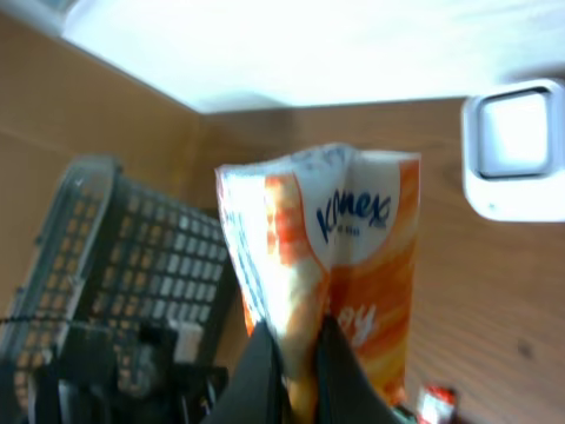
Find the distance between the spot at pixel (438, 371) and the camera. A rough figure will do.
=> 41 centimetres
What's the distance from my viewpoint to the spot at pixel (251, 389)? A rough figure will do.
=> 6 centimetres
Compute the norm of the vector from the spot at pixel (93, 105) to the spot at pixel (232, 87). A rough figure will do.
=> 34 centimetres
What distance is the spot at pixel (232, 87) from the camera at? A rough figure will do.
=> 76 centimetres
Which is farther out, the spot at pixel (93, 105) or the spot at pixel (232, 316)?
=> The spot at pixel (93, 105)
